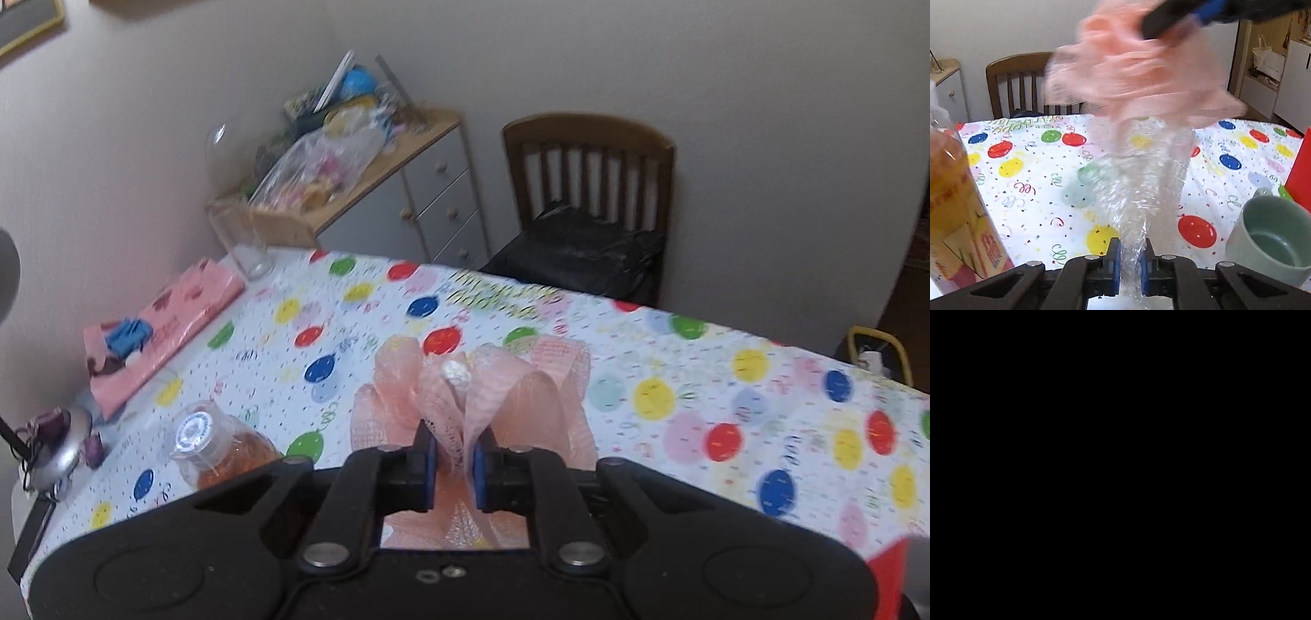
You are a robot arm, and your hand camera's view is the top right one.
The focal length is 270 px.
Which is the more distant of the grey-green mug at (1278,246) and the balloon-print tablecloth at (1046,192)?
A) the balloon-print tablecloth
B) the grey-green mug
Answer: A)
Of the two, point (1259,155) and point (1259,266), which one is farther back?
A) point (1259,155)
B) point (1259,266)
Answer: A)
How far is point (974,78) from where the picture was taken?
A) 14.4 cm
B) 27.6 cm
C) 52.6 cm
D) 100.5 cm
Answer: D)
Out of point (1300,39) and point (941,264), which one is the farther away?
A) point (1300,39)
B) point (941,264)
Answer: A)
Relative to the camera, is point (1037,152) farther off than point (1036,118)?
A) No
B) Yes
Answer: A)
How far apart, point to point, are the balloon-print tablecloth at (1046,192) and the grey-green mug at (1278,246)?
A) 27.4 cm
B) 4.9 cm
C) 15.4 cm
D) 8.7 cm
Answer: A)
